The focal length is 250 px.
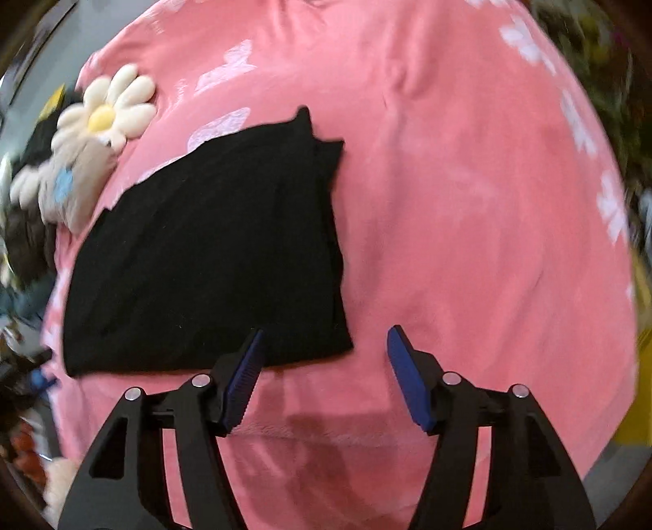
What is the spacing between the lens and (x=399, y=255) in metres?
0.151

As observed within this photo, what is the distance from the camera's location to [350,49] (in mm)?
355

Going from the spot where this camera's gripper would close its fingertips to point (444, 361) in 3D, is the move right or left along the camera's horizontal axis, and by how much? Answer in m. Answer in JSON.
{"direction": "right", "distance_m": 0.065}

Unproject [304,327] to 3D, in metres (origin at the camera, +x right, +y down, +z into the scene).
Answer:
(-0.011, 0.032, 0.127)

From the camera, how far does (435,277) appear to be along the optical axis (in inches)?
5.69

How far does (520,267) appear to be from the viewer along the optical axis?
0.144 metres

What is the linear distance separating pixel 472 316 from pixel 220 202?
0.190 m

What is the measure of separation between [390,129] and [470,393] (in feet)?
0.761

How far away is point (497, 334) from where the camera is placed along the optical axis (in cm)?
12.4

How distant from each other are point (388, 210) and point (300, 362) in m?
0.112

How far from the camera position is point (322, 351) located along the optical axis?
0.415ft

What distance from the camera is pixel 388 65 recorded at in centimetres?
28.2

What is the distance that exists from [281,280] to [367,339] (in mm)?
58

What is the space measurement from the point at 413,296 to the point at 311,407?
0.085 m

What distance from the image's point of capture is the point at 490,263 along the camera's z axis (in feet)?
0.486

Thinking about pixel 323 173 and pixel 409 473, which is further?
pixel 323 173

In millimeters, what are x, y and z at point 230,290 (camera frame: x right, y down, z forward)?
(-57, 15, 141)

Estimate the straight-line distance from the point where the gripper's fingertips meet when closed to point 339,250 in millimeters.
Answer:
53

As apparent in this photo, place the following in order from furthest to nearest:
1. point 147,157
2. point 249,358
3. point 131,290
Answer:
point 147,157 > point 131,290 > point 249,358

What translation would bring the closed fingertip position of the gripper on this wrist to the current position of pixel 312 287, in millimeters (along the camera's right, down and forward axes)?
(-9, -24, 9)

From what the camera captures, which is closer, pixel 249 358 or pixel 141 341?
pixel 249 358

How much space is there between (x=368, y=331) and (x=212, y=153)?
215mm

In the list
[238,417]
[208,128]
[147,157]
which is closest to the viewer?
[238,417]

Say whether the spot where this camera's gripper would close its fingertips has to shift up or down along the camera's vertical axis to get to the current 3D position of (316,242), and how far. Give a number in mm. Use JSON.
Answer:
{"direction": "up", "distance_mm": 50}

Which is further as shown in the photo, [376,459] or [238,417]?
[376,459]

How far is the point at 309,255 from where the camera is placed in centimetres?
14.7

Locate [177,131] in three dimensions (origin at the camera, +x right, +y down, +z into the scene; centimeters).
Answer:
(-26.5, -23.6, 34.2)
